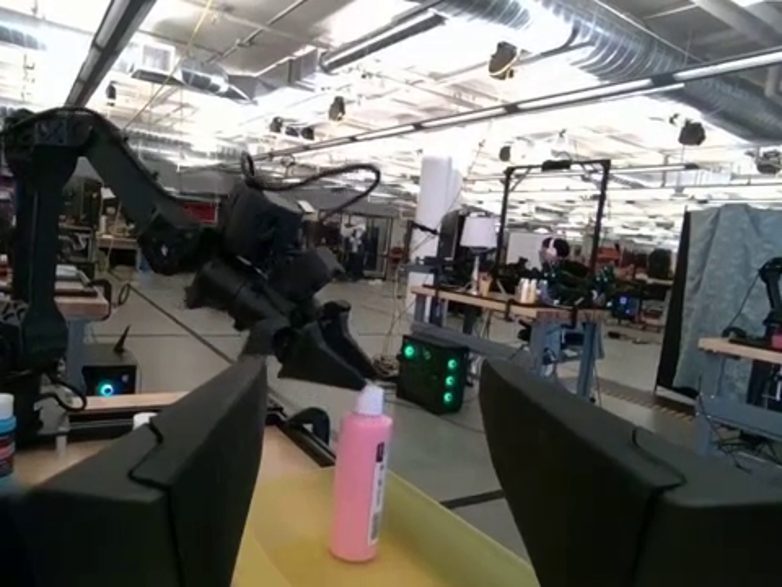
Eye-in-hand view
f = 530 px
**My hand camera: how far up or down to the large pink bottle @ (362, 450) from my aim? Use a full sentence.**
Seen from the wrist camera, the large pink bottle @ (362, 450) sits off the gripper axis vertically, at 25.4 cm down.

**My hand camera: how far up or down to the translucent yellow tray @ (435, 551) from my aim? Use a full sentence.**
Seen from the wrist camera, the translucent yellow tray @ (435, 551) sits off the gripper axis vertically, at 34.2 cm down.

**Does the translucent yellow tray @ (435, 551) appear on the left or right relative to the tool tip? Use a full sentence.**
Compared with the jaws, the translucent yellow tray @ (435, 551) is off to the right.

**Tell me the distance from the viewpoint to the translucent yellow tray @ (435, 551). Use a full sentence.**
In this image, the depth of the translucent yellow tray @ (435, 551) is roughly 48.7 cm.

**What advance is still needed to bring the fingertips level with the large pink bottle @ (362, 450)? Use a full sentence.**
In the pointing direction, the distance still to close between the jaws and the large pink bottle @ (362, 450) is 30.8 cm.

